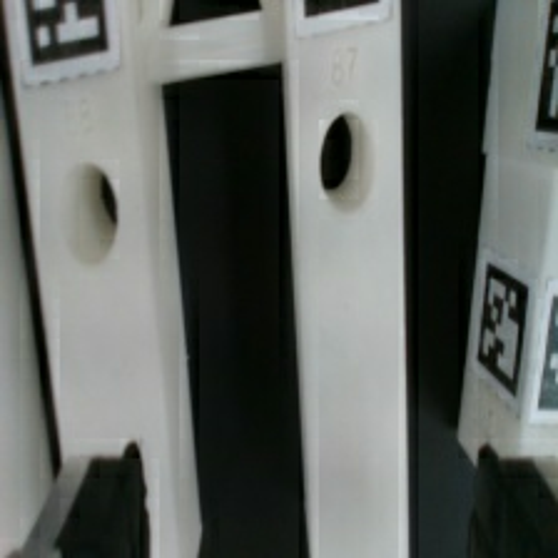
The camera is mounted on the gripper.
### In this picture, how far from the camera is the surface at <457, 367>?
The surface at <457, 367> sits about 14.8 centimetres away.

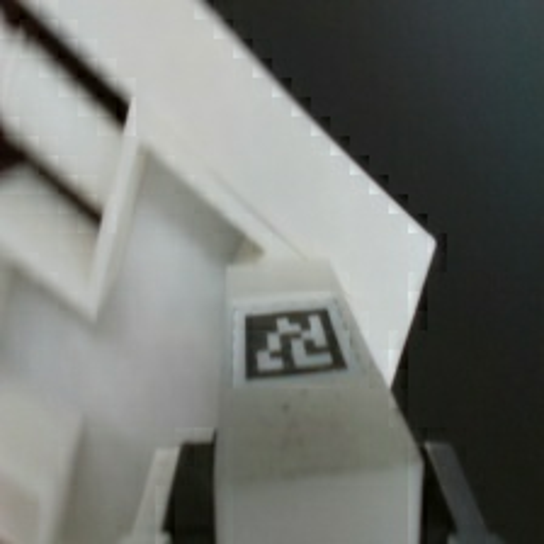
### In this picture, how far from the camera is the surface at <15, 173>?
The surface at <15, 173> sits about 12.5 centimetres away.

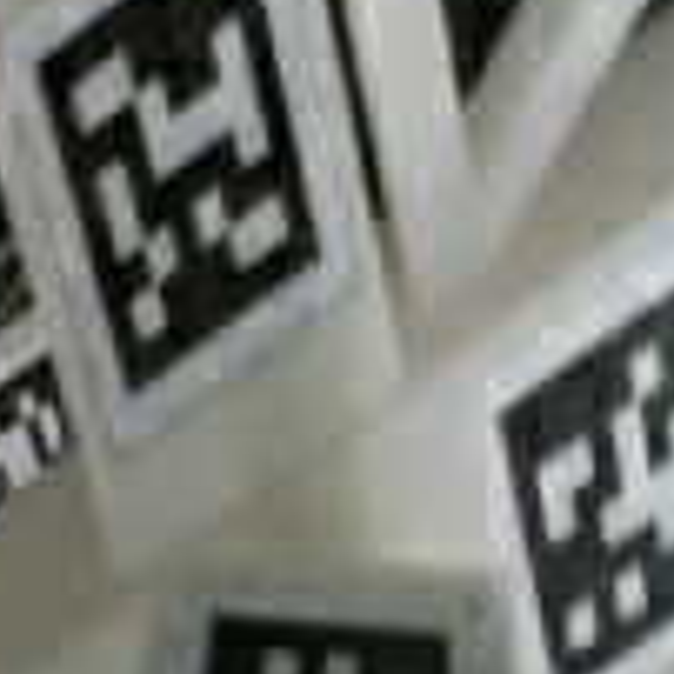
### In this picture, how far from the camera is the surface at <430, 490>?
The surface at <430, 490> sits about 12.5 centimetres away.

